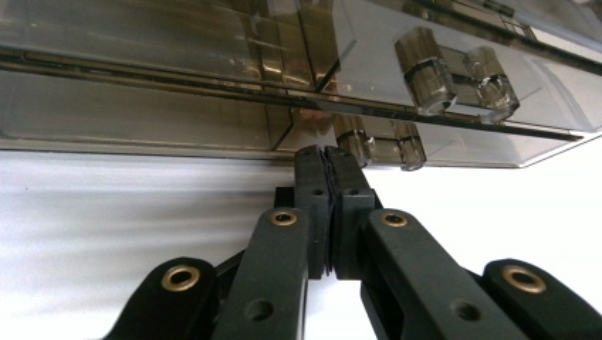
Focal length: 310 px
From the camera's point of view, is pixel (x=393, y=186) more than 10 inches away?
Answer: no
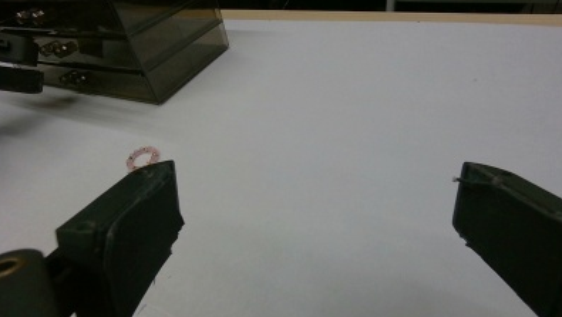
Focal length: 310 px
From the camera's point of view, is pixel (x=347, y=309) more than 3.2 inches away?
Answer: yes
